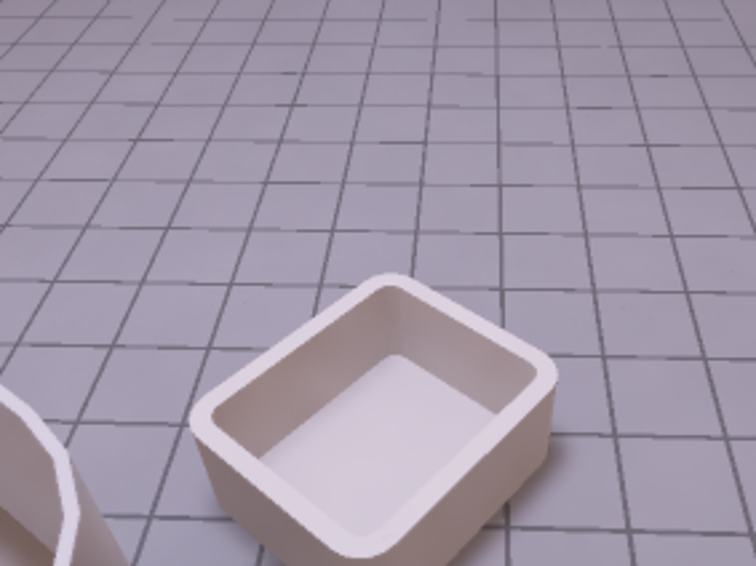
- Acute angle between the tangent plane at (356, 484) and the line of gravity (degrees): 90
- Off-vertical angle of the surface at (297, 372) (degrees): 0
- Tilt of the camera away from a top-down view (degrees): 50
